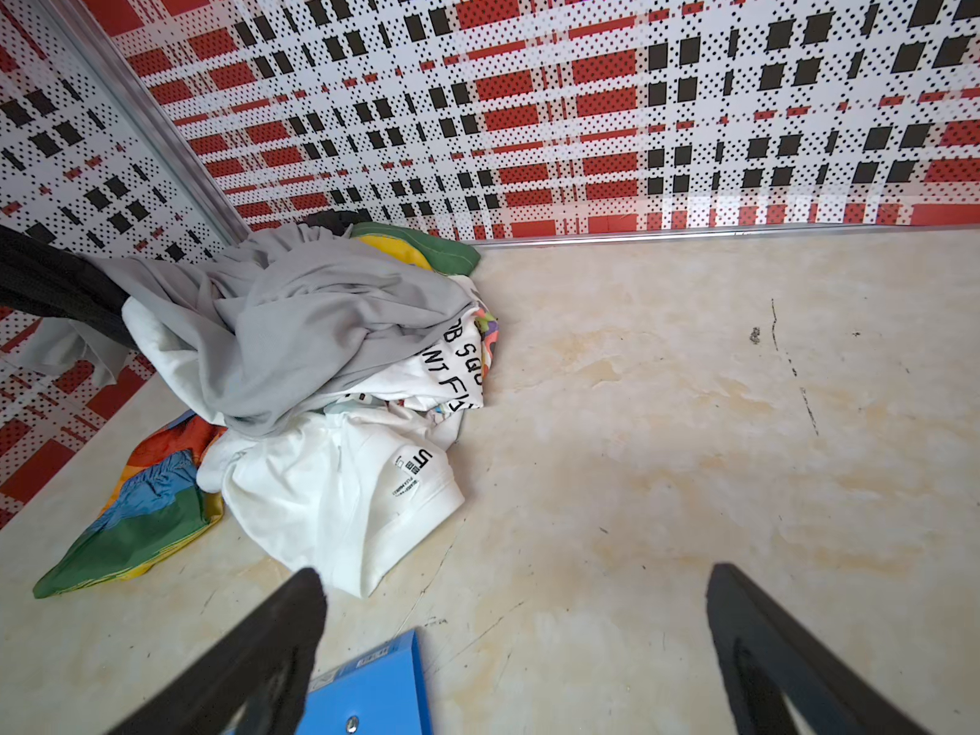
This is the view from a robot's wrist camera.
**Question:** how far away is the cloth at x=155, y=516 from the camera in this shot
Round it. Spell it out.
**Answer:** thirty-seven centimetres

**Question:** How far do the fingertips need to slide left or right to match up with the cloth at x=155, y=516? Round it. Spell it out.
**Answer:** thirty-three centimetres left

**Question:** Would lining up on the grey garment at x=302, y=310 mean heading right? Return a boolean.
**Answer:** false

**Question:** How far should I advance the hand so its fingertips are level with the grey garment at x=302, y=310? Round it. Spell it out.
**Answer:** twenty-six centimetres

